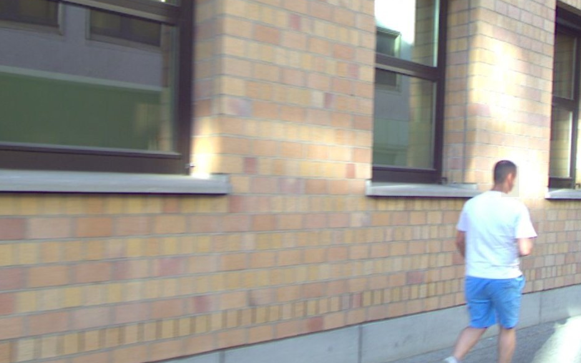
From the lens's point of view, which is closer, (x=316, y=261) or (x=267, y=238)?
(x=267, y=238)

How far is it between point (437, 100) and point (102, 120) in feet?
11.8

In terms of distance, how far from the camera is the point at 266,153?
427 centimetres

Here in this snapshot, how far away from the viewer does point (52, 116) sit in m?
3.69

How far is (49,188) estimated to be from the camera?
325 centimetres

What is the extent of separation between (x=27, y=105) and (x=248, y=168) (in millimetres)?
1445

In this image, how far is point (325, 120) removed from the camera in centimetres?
465

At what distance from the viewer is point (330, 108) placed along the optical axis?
4.70 meters

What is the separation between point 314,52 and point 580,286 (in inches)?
195

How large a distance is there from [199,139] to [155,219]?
2.48 ft

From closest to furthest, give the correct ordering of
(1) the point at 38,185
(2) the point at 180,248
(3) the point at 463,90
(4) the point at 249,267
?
(1) the point at 38,185 → (2) the point at 180,248 → (4) the point at 249,267 → (3) the point at 463,90

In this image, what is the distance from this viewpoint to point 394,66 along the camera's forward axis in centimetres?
573

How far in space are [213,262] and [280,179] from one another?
2.52 feet

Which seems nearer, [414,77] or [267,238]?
[267,238]

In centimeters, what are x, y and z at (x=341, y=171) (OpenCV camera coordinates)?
(38, -7, 479)

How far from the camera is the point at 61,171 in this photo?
135 inches

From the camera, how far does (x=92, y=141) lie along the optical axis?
3.77 meters

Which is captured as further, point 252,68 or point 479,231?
point 479,231

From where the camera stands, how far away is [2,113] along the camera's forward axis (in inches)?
136

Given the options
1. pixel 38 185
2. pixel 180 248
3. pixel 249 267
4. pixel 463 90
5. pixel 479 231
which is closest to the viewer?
pixel 38 185

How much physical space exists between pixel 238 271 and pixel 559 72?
6.24 m

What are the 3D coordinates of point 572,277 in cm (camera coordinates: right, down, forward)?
(328, 108, 745)

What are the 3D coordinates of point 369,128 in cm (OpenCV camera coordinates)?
(61, -40, 498)
